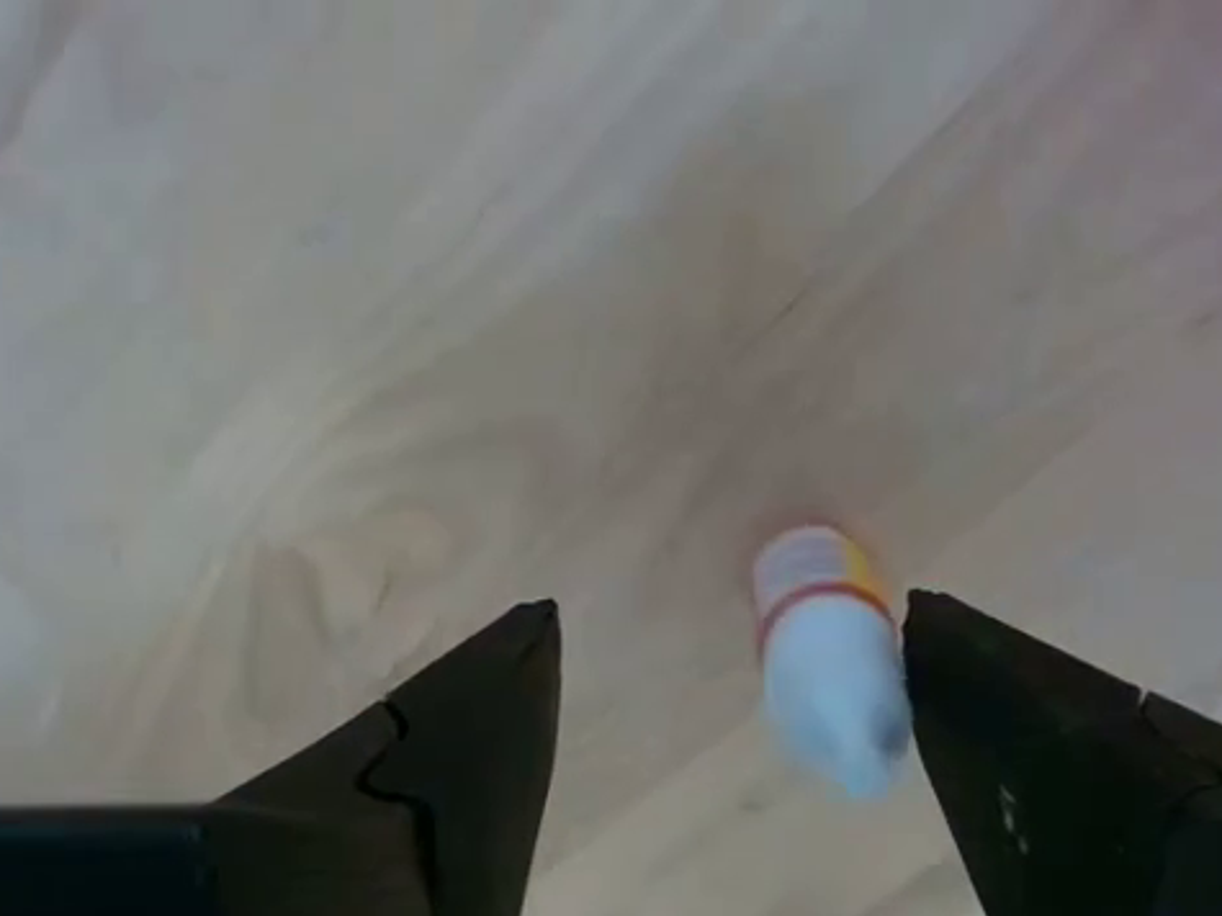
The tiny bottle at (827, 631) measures 1.6 centimeters across.
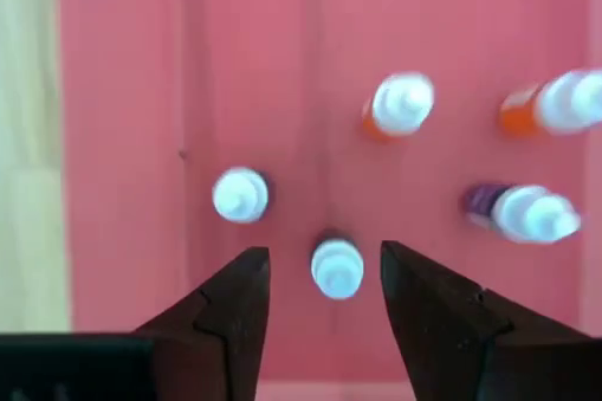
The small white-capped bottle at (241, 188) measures 1.9 centimeters across.
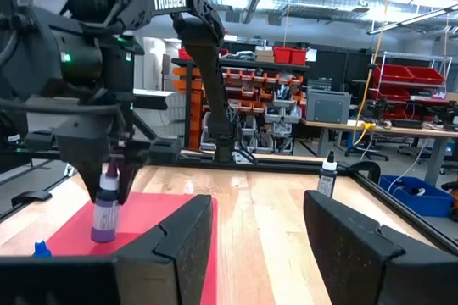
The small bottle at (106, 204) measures 2.7 centimeters across.
